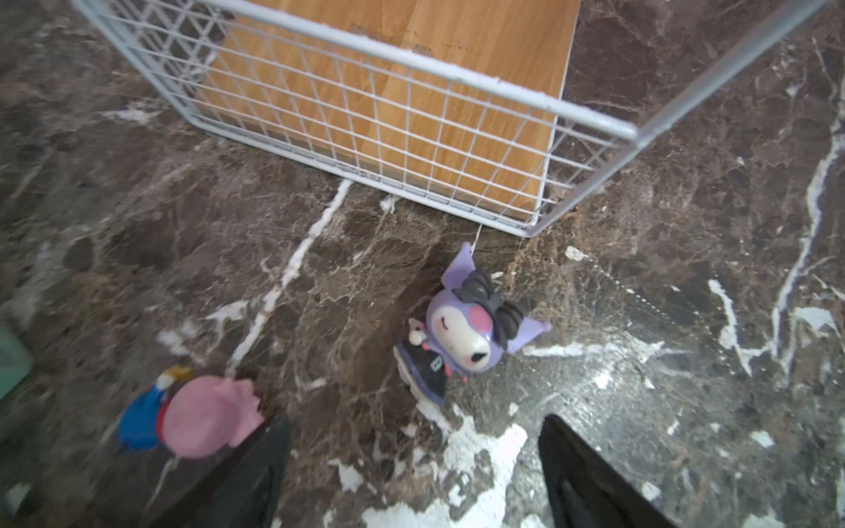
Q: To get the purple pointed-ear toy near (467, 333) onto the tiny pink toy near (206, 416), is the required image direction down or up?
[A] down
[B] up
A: [A]
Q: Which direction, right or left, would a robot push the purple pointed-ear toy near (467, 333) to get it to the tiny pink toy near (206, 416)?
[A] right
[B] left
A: [B]
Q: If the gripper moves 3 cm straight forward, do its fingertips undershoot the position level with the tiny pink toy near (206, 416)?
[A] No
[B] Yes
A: [A]
